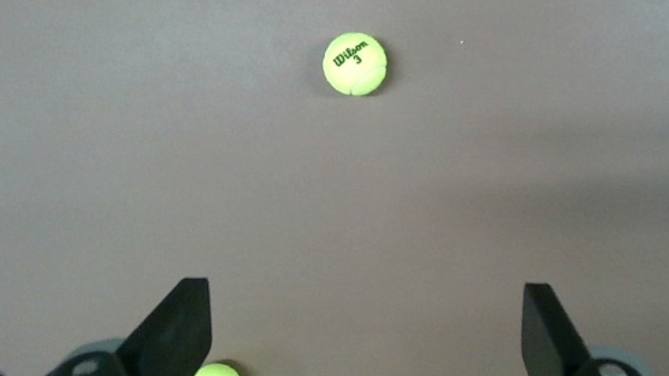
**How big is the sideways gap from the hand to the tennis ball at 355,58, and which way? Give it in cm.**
I'd say 3.7 cm left.

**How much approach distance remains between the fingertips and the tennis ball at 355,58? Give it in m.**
The tennis ball at 355,58 is 0.402 m ahead.

